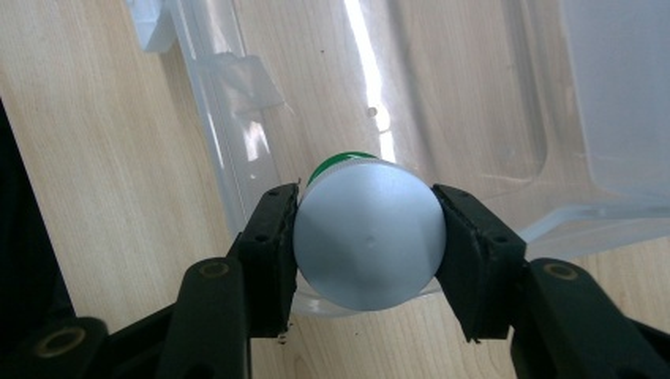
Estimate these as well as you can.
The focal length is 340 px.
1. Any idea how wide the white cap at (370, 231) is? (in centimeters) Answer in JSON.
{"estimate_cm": 3.7}
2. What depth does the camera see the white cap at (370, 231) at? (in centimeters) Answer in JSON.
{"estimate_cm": 8.3}
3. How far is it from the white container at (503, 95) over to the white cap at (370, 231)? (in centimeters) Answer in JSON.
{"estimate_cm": 18.4}
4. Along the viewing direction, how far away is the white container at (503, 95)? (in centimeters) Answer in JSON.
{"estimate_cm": 22.1}
